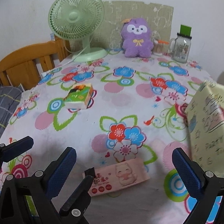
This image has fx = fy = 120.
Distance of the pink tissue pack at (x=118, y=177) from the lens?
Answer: Approx. 14.9 centimeters.
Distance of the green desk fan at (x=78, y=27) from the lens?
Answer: Approx. 33.9 centimeters.
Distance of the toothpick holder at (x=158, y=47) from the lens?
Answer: Approx. 47.6 centimeters.
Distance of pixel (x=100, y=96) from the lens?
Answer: Approx. 29.3 centimeters.
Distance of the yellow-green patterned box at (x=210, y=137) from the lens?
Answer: Approx. 11.3 centimeters.
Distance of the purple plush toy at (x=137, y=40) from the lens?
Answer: Approx. 43.3 centimeters.
